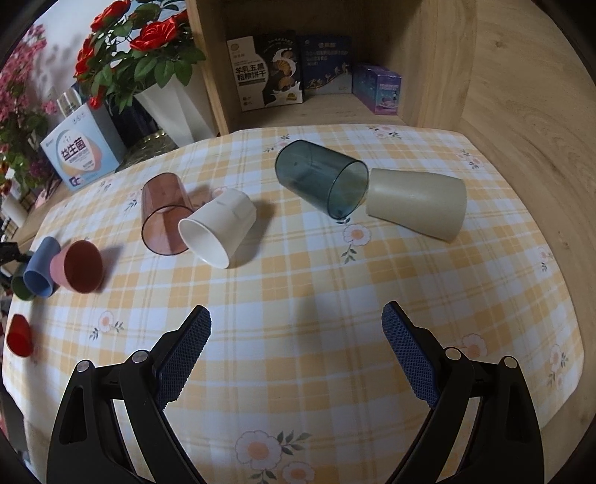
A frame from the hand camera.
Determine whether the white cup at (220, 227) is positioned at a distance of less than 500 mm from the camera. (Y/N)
Y

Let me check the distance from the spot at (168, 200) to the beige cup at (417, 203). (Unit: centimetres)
approx. 25.3 cm

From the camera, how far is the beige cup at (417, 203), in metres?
approx. 0.201 m

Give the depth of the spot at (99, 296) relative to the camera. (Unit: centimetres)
approx. 22.1 cm

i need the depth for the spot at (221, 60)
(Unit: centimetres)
approx. 33.6 cm

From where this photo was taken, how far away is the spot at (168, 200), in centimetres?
approx. 21.3 cm

